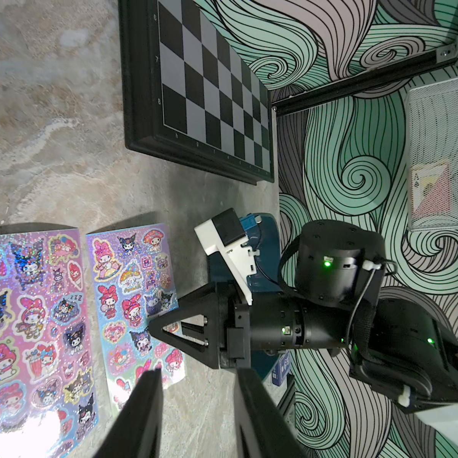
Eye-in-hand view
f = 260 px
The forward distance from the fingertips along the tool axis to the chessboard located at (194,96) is 0.291 m.
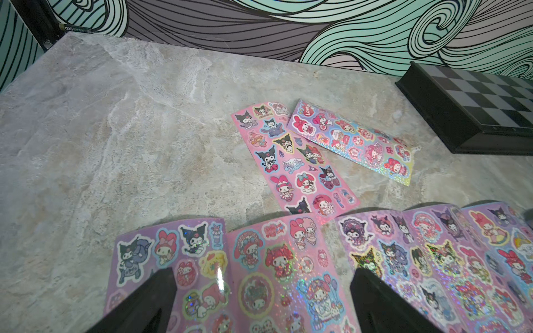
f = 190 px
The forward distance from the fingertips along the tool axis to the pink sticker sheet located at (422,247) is 0.075 m.
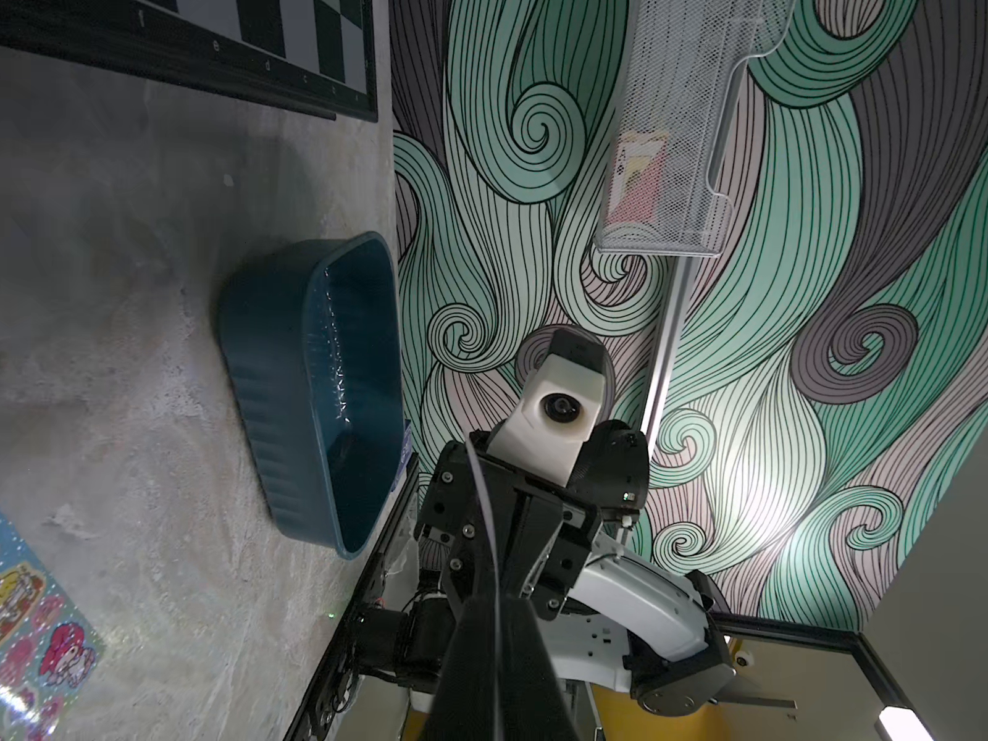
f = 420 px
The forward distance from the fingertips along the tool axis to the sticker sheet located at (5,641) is 0.041 m.
